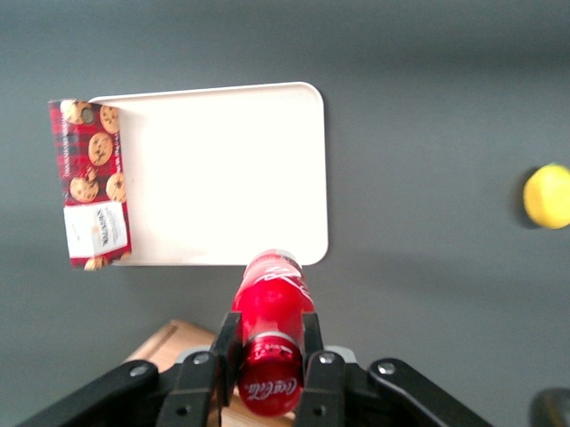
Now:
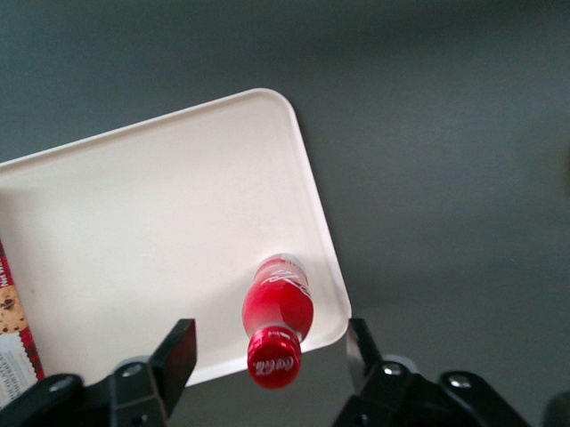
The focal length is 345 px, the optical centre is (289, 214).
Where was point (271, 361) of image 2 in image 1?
moved
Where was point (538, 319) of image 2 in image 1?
[458, 296]
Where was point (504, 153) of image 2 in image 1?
[472, 172]
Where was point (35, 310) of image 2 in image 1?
[130, 193]
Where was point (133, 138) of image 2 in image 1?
[213, 97]
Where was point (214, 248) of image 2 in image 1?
[248, 184]
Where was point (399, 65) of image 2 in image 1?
[412, 87]
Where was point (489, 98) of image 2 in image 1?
[473, 128]
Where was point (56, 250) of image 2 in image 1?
[150, 159]
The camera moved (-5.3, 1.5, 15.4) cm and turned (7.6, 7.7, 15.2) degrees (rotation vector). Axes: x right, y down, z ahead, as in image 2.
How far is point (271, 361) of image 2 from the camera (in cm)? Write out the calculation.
Match in image 1: it moved, so can't triangulate
Depth by eye ≈ 16.5 cm
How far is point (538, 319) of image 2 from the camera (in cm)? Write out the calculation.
Match in image 1: (458, 296)
Lens distortion: small
Corrected for the turn = (458, 296) rotated by (-7.6, -7.7, -15.2) degrees = (429, 298)
Disparity in x = 429 - 538 = -109 px
Pixels from centre = 429 - 289 = 140 px
Depth = (focal length × move right - pixels from centre × move ahead) / disparity = (345 × (-5.3) - 140 × 15.4) / (-109) = (-1828.5 - 2156) / (-109) = -3984.5 / (-109) = 36.6 cm
